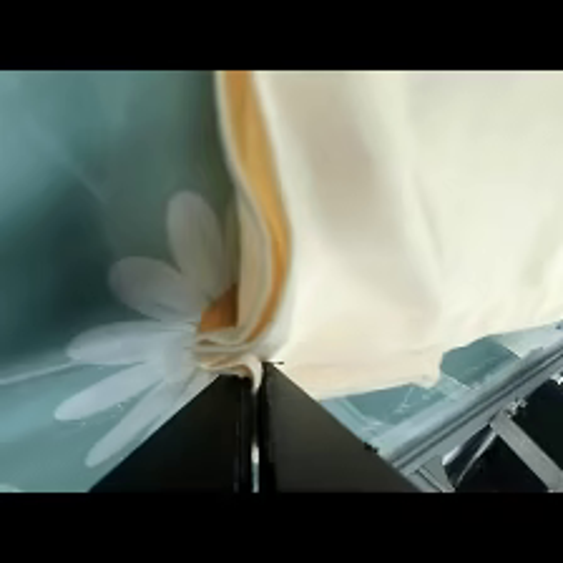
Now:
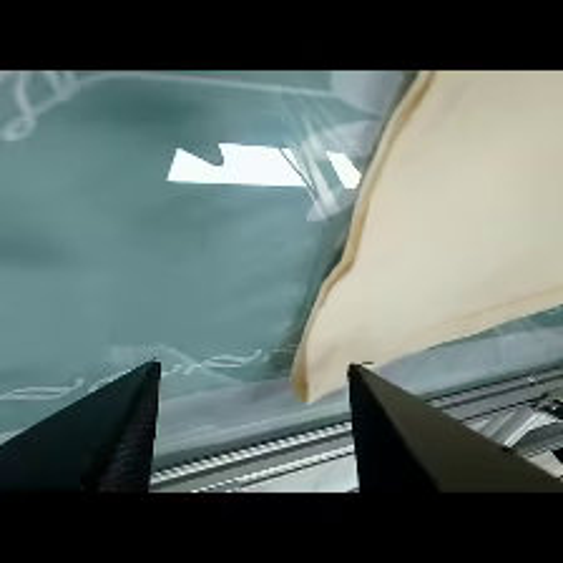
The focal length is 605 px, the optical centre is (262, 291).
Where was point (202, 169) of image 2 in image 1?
out of view
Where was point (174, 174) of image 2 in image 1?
out of view
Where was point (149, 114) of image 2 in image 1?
out of view
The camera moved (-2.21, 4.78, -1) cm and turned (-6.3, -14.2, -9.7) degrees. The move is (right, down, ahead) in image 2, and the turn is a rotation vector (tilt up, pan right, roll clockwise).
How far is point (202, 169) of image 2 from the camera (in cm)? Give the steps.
Match in image 1: out of view, so can't triangulate
Depth ≈ 17.4 cm
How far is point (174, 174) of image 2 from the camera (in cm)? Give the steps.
Match in image 1: out of view, so can't triangulate
Depth ≈ 17.1 cm
